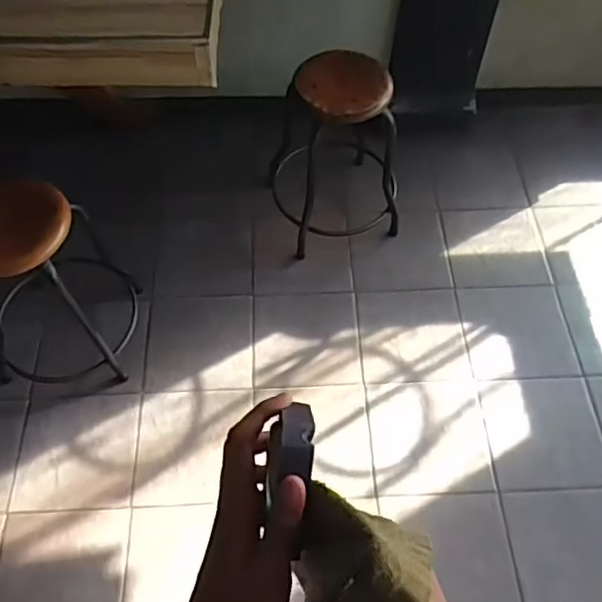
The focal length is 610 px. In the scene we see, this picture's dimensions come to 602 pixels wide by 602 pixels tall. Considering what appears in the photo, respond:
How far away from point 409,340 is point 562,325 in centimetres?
43.1

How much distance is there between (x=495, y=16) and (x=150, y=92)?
3.376ft

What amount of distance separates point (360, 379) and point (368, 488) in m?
0.290

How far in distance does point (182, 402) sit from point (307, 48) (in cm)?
103.2

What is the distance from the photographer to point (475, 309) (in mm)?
1738

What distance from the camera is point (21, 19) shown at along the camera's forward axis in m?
1.250

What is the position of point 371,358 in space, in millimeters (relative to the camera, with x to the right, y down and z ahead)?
(191, 156, 1658)

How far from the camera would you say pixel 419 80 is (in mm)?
1886

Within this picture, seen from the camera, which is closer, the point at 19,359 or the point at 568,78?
the point at 19,359

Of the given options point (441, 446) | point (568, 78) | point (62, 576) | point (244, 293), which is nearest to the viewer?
point (62, 576)

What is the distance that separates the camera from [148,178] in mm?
1882

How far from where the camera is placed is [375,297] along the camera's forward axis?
1.753 m

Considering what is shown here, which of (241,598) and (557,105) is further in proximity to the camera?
(557,105)

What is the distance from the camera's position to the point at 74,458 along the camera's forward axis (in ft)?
4.954

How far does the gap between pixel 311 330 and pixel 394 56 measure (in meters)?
0.860

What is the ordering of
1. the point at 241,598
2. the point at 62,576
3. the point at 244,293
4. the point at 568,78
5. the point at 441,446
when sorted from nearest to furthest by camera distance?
the point at 241,598
the point at 62,576
the point at 441,446
the point at 244,293
the point at 568,78

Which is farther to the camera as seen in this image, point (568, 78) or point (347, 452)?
point (568, 78)

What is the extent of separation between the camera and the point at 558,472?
149.5 cm

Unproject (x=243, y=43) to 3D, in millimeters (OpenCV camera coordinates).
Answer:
(-162, -723, 1721)

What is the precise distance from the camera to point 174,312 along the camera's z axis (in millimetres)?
1727

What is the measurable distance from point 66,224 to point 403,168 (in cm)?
105.4

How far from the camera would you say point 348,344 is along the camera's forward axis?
66.30 inches

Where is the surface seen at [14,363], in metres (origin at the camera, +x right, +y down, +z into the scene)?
(-0.752, 0.165, 1.611)
